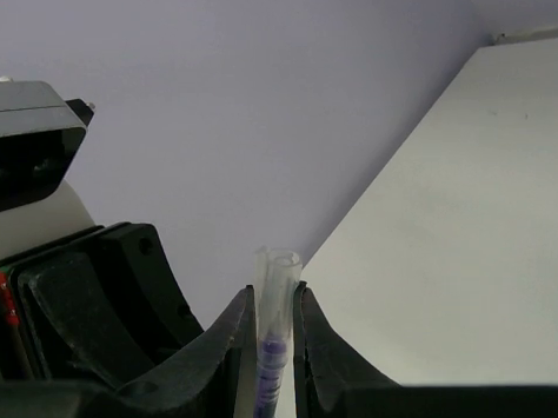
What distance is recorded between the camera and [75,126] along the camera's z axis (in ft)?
0.535

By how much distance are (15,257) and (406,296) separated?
0.414 metres

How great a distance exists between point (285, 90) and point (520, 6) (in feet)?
1.185

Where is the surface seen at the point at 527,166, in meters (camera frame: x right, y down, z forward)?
(0.268, -0.046, 0.495)

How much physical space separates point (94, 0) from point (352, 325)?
0.473m

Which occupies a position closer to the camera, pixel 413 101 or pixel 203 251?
pixel 203 251

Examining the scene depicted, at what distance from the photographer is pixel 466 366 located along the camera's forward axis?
0.395 meters

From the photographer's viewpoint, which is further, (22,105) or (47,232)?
(47,232)

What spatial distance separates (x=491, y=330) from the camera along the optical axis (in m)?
0.401

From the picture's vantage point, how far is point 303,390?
0.247 feet

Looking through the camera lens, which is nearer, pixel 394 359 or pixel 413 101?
pixel 394 359

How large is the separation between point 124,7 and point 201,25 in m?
0.092

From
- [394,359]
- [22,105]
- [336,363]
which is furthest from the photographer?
[394,359]

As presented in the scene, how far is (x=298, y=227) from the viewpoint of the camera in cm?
70.8

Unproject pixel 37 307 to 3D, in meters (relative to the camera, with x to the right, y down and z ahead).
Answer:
(-0.079, 0.032, 0.152)

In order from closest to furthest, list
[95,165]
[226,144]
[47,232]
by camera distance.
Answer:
[47,232] < [95,165] < [226,144]

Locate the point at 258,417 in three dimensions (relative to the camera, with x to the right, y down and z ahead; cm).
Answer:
(-0.8, 7.6, 16.4)

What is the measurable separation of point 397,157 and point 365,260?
0.185m

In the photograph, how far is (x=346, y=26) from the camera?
66.6cm

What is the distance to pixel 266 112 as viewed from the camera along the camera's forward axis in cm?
65.0

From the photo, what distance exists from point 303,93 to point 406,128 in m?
0.188

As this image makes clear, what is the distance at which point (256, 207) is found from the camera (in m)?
0.676

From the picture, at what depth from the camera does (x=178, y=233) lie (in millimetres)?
642
